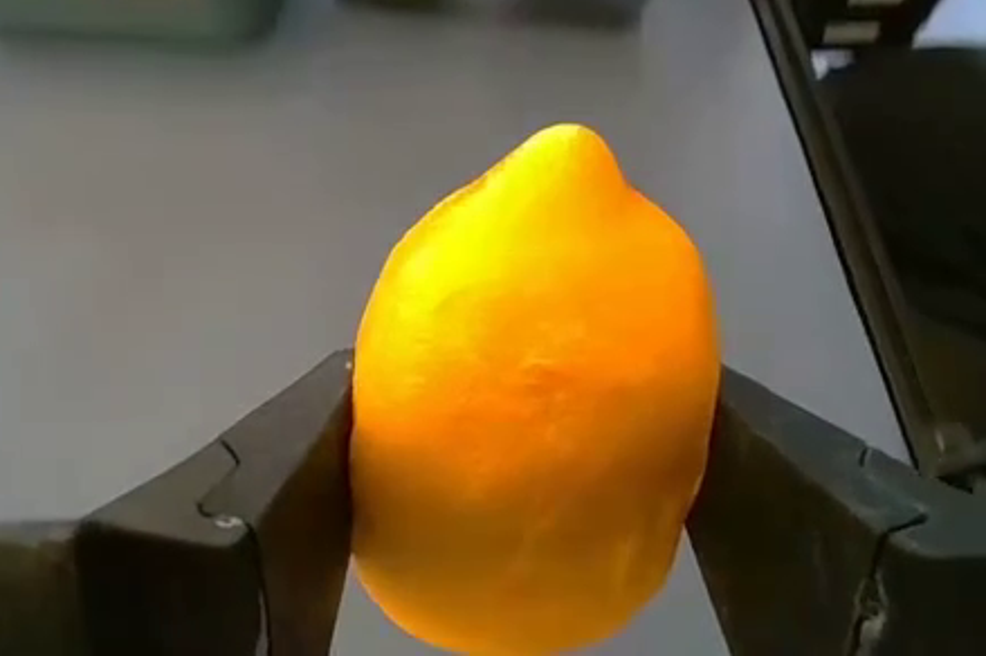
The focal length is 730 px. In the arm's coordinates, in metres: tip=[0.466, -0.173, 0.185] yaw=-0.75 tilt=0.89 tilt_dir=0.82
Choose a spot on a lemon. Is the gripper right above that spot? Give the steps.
Lemon: at (535, 398)
Where the gripper would land: (525, 386)
Offset right in the image ≈ -0.002 m
Offset up in the image ≈ -0.011 m
Image right, in the arm's axes = (cos(yaw), sin(yaw)) = (cos(-0.75), sin(-0.75)) = (0.732, -0.682)
Image up, in the arm's axes = (-sin(yaw), cos(yaw)) = (0.682, 0.732)
Move = offset right × image right + offset up × image up = -0.002 × (0.732, -0.682) + (-0.011) × (0.682, 0.732) = (-0.009, -0.007) m
Target = tip + move = (0.466, -0.173) + (-0.009, -0.007) = (0.457, -0.180) m
Distance to move = √((-0.009)² + (-0.007)²) = 0.011 m
Lined up (within 0.02 m)? 0.011 < 0.02, so yes
